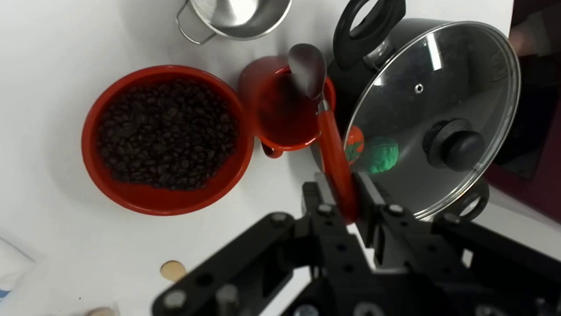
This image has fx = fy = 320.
### Is the red cup near (x=280, y=123) nearer the camera than point (x=477, y=98), or is it the reverse?
the red cup near (x=280, y=123)

### How far back from the lens is the beans near (x=166, y=136)?
0.344m

### What's the distance to point (x=436, y=255) from the camera position?
0.096m

### From where this photo was taken, how far away is the bowl near (x=153, y=198)?
0.341m

